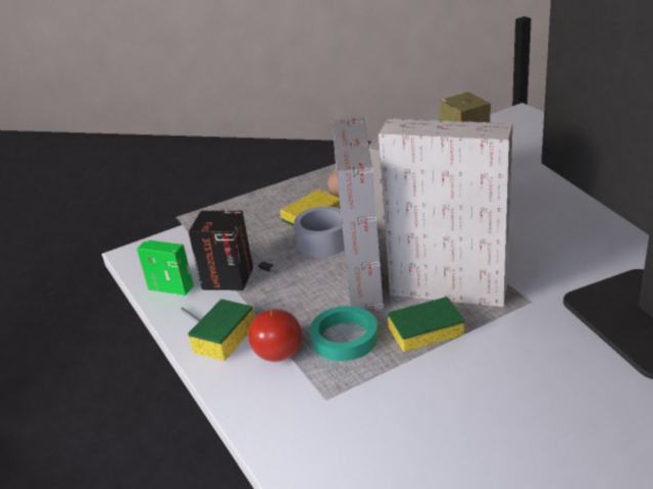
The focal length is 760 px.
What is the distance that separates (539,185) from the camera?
4.895 feet

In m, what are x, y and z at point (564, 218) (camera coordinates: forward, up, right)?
(1.382, 0.048, 0.442)

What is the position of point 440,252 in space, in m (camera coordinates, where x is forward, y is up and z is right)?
(1.161, -0.012, 0.176)

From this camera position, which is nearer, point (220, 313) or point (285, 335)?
point (285, 335)

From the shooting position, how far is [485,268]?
115.3cm

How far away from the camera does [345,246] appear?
1.14 metres

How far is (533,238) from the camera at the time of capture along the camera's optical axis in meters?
1.34

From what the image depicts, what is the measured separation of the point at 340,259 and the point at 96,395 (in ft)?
4.82

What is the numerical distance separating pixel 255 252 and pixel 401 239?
0.33 m

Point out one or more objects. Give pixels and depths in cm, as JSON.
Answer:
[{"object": "box", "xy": [358, 213], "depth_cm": 110.8}, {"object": "sponge", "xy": [425, 323], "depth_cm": 112.2}]

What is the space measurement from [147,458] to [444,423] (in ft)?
4.86

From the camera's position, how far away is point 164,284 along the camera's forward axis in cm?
130.1

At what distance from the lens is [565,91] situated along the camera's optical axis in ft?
3.74

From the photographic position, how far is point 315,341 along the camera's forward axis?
1.12 m

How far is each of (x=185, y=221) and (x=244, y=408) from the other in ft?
1.82

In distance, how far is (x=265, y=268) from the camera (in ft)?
4.37
